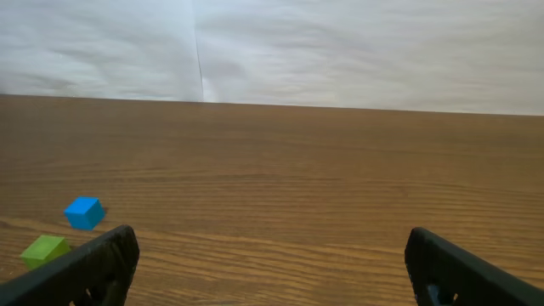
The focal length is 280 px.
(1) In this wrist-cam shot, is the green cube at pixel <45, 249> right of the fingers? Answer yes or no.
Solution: No
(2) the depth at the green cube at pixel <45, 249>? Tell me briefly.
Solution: It's roughly 10.6 in from the lens.
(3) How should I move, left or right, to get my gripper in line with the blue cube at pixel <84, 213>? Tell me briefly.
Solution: Pretty sure it's left.
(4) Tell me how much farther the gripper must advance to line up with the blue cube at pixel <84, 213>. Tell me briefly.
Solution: Looks like 6.7 in.
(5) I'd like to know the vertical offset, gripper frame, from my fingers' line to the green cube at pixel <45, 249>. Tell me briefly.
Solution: Go 5.3 in down.
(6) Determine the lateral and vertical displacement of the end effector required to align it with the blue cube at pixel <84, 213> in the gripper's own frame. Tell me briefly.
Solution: You'd move 8.5 in left and 5.3 in down.
